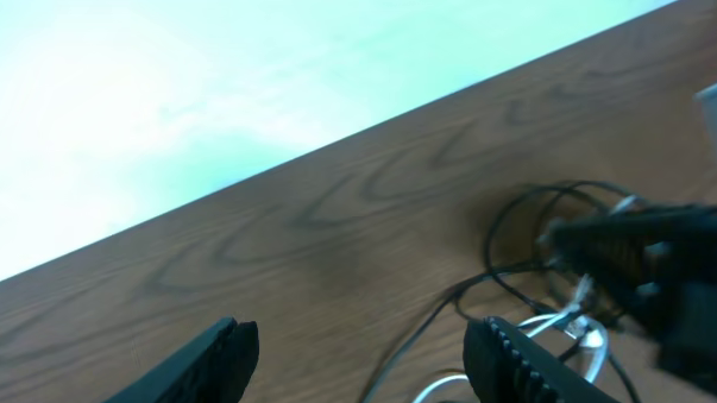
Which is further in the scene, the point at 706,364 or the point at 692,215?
the point at 692,215

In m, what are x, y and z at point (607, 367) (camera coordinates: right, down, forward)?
(0.244, 0.164, 0.373)

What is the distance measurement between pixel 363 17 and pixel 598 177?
1.169 ft

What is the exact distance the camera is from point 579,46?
632 mm

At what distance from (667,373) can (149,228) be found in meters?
0.544

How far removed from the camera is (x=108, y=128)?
1.328ft

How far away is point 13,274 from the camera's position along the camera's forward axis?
1.620ft

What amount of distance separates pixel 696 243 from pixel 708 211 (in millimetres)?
22

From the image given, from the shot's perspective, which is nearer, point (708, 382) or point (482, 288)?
point (708, 382)

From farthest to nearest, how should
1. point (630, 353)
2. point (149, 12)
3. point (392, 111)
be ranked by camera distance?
point (392, 111)
point (630, 353)
point (149, 12)

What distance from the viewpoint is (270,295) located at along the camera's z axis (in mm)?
448

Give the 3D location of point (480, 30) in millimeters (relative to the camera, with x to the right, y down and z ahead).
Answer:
(169, -235, 528)

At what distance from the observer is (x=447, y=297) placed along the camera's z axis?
42.6 cm

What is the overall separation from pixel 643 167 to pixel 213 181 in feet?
1.862

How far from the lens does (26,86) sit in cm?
34.3

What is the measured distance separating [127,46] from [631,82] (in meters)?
0.667

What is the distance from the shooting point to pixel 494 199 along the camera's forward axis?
19.29 inches

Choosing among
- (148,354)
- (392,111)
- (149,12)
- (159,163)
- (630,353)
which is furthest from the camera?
(392,111)

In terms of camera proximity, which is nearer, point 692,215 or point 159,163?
point 692,215

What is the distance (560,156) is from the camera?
1.692 ft

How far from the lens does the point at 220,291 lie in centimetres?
45.6

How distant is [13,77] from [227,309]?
0.970 feet

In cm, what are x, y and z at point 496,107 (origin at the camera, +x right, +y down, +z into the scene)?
(20.6, -14.0, 57.5)
